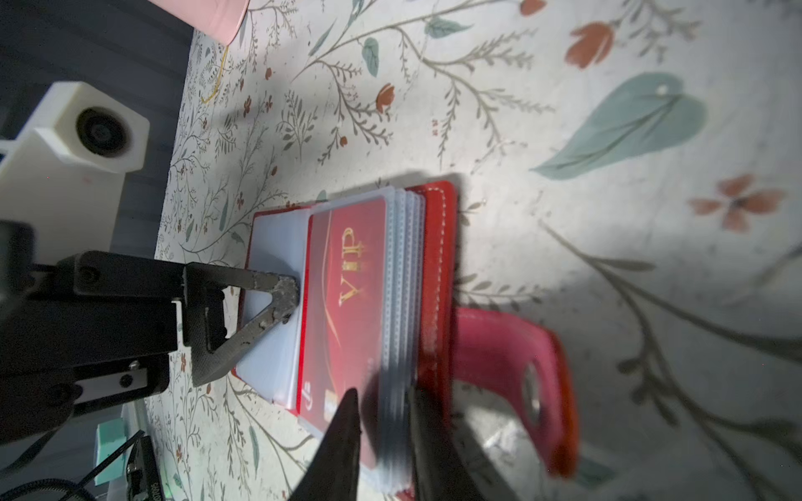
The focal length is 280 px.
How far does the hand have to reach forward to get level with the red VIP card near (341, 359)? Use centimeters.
about 1.1 cm
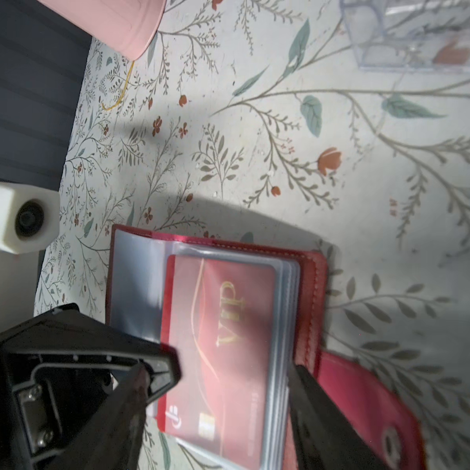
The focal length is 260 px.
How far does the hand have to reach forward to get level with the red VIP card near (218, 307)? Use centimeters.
about 3.4 cm
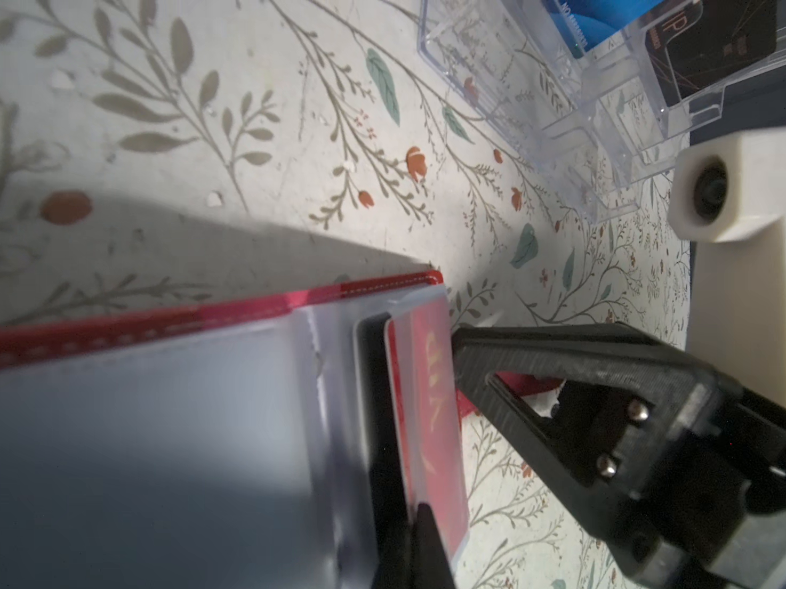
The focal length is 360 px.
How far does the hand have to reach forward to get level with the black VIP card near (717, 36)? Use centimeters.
about 17.5 cm
